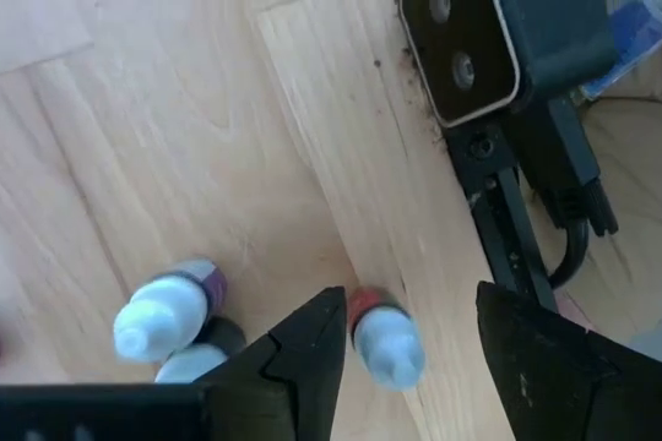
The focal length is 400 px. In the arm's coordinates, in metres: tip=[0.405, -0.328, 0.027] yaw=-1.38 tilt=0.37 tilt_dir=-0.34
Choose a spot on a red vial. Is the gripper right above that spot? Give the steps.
Red vial: at (384, 341)
Spot straight below the gripper: (390, 281)
Gap right in the picture ≈ -0.009 m
Gap up in the picture ≈ -0.009 m
Picture right, in the arm's axes = (cos(yaw), sin(yaw)) = (cos(-1.38), sin(-1.38)) = (0.190, -0.982)
Picture up, in the arm's axes = (-sin(yaw), cos(yaw)) = (0.982, 0.190)
Move = gap right × picture right + gap up × picture up = -0.009 × (0.190, -0.982) + (-0.009) × (0.982, 0.190) = (-0.011, 0.007) m
Target = tip + move = (0.405, -0.328) + (-0.011, 0.007) = (0.394, -0.321) m
Length of the move = √((-0.011)² + 0.007²) = 0.013 m
Lined up (within 0.02 m)? 0.013 < 0.02, so yes
